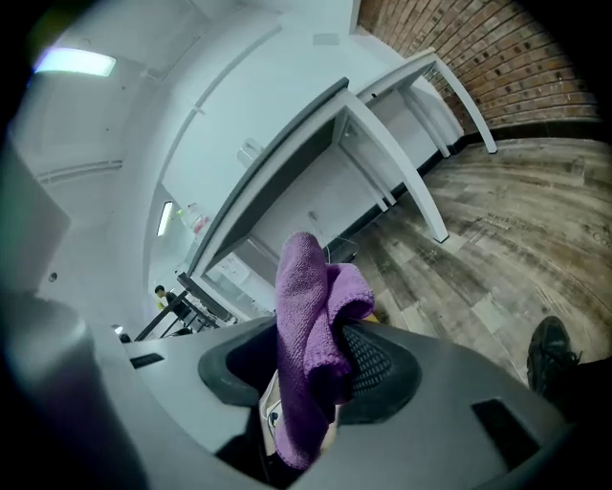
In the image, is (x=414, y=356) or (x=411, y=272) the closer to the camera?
(x=414, y=356)

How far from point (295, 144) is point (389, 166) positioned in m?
1.003

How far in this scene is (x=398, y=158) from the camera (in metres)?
0.411

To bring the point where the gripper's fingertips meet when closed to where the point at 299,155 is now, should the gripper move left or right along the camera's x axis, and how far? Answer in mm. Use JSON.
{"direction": "left", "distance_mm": 44}

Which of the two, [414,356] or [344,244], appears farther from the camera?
[344,244]

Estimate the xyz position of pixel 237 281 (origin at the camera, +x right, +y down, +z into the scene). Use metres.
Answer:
(-0.677, 0.326, 1.252)

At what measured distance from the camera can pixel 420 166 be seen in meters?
0.997

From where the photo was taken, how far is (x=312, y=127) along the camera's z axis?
0.403m

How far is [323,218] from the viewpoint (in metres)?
1.278

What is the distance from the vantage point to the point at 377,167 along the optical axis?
105.6 centimetres

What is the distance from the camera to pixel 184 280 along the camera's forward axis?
1.876 metres

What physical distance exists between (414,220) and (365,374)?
3.165 ft

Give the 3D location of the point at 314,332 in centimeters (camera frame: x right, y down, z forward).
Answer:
(0.3, 5.2, 8.1)

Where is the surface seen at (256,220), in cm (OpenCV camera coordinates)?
(-46.6, -23.3, 121.3)

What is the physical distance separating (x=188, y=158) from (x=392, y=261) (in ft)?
6.776

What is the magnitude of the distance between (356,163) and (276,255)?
3.694ft

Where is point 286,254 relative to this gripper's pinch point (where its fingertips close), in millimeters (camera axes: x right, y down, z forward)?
(-11, -48, 4)

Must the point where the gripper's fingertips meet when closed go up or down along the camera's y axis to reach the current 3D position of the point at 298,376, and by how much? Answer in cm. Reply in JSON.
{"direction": "down", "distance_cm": 2.6}

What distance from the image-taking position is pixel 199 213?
118.4 centimetres

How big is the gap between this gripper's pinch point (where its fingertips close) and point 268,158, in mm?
518

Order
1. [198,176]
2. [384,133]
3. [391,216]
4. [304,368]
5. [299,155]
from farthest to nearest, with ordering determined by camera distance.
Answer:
1. [198,176]
2. [391,216]
3. [299,155]
4. [384,133]
5. [304,368]

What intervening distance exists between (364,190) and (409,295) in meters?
0.955

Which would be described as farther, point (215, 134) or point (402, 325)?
point (215, 134)

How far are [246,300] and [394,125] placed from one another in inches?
85.69

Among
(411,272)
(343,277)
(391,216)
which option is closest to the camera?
(343,277)

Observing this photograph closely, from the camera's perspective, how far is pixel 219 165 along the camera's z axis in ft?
3.810

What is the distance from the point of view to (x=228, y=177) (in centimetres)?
119.9
